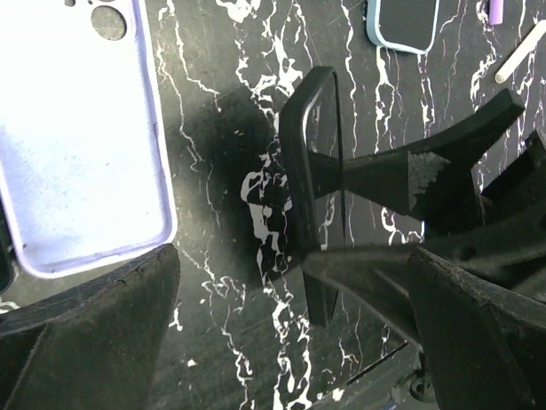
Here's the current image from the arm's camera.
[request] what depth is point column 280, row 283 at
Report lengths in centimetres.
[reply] Close to 28.8 centimetres.
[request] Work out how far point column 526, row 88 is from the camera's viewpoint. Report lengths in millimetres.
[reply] 461 millimetres from the camera.
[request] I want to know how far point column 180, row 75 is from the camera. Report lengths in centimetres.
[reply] Somewhere near 21.9 centimetres.
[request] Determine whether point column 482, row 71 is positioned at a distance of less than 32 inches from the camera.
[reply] yes
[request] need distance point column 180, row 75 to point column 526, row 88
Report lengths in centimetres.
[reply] Best guess: 44.8 centimetres.
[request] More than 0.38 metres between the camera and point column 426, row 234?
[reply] no
